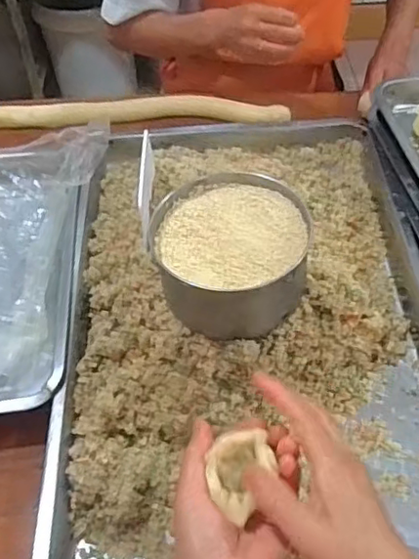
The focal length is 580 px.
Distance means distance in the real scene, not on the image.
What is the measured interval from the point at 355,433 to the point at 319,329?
0.11 meters

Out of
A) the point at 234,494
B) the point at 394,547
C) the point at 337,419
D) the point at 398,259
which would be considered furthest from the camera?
the point at 398,259

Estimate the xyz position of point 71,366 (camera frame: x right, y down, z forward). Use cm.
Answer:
(-13.7, 8.8, 58.3)

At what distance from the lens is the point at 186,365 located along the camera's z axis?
52.8 cm

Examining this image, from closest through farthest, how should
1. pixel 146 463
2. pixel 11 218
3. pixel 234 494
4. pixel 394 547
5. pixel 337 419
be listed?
pixel 394 547, pixel 234 494, pixel 146 463, pixel 337 419, pixel 11 218

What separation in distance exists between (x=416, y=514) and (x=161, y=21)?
750 mm

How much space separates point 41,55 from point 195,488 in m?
1.81

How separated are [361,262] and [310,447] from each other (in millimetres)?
369

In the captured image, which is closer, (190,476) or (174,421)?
(190,476)

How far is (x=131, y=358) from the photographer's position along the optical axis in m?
0.57

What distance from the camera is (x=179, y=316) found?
0.53 meters

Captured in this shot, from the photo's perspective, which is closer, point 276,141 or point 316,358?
point 316,358

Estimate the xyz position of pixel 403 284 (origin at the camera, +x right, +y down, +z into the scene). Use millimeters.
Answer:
(226, 7, 666)

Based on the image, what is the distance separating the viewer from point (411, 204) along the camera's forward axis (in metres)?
0.68

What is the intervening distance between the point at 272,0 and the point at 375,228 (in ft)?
1.36

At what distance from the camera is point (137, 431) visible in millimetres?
545

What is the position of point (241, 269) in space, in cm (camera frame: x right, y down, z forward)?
(2.9, -0.9, 51.9)

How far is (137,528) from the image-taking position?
51.1 centimetres

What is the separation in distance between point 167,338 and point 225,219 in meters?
0.12

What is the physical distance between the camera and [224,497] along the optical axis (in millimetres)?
385

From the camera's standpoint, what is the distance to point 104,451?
0.53 m

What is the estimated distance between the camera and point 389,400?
0.58 m
